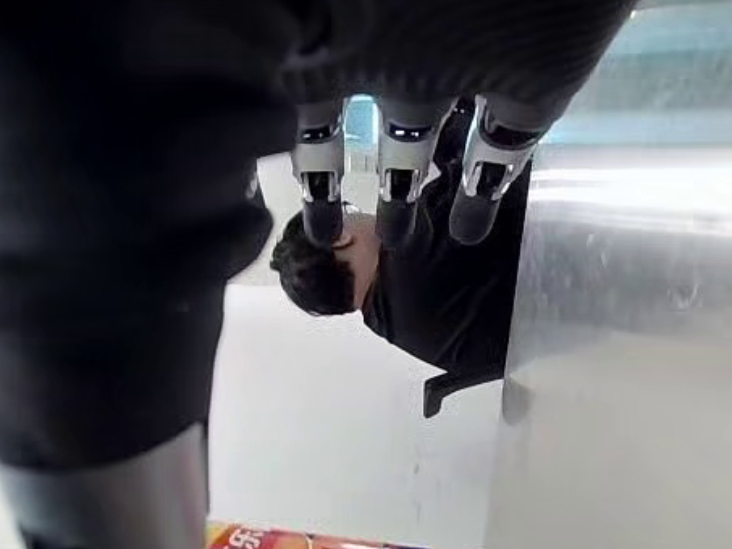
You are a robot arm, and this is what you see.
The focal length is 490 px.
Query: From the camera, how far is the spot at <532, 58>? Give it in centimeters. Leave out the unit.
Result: 8
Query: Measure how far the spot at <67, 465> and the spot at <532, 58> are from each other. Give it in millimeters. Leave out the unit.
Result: 84
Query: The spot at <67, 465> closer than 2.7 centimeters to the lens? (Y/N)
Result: N
